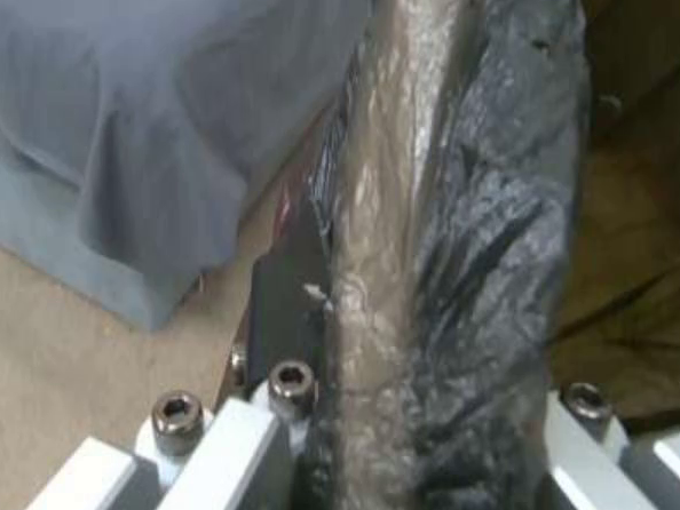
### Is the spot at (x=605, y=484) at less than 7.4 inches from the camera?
yes

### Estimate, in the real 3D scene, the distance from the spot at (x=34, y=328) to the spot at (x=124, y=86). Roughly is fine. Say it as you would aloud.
thirteen inches

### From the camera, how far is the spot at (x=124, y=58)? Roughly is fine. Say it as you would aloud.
eighteen inches

